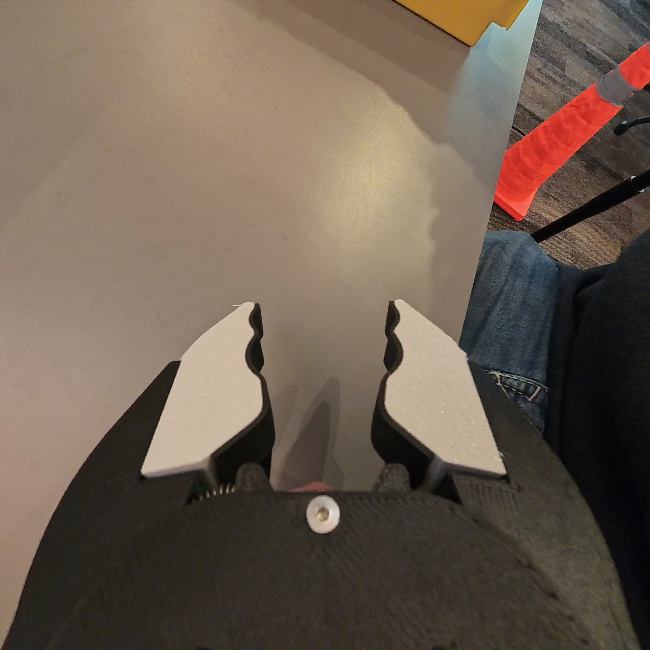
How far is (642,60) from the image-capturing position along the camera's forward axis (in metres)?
0.809

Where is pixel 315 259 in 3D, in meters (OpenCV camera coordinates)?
(-0.007, -0.047, 0.193)

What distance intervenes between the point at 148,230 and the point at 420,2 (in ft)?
1.167

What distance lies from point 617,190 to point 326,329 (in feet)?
2.223

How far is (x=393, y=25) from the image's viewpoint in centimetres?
27.4

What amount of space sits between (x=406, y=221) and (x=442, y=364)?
0.549 feet

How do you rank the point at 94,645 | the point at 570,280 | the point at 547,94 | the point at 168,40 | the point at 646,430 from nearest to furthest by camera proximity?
the point at 94,645
the point at 646,430
the point at 168,40
the point at 570,280
the point at 547,94

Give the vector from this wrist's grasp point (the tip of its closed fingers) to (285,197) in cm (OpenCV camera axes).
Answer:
(-2.9, -8.3, 5.6)

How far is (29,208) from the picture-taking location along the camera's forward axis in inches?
6.13

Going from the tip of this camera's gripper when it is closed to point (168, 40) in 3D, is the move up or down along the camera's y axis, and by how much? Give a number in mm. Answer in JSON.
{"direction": "up", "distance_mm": 203}

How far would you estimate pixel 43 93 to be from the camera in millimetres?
173

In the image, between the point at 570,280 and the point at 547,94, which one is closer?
the point at 570,280

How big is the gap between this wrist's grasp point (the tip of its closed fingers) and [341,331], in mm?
47

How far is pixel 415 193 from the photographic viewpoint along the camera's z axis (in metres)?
0.230

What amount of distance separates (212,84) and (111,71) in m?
0.065

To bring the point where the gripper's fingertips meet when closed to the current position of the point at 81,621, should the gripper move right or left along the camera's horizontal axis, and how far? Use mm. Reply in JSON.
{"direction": "left", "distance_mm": 34}

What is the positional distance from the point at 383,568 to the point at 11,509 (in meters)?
0.180

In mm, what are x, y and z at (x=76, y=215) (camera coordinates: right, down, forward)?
(-147, -65, 161)

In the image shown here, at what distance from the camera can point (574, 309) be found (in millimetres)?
248

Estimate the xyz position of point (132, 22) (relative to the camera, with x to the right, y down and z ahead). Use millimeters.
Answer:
(-142, -222, 201)

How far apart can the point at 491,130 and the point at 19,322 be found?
0.402 meters

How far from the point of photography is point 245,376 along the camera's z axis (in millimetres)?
83

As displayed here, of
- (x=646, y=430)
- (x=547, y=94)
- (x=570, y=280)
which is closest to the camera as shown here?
(x=646, y=430)

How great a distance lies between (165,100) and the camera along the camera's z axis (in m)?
0.193

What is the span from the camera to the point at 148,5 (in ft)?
0.680

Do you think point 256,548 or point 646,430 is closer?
point 256,548

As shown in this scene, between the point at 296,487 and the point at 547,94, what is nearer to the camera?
the point at 296,487
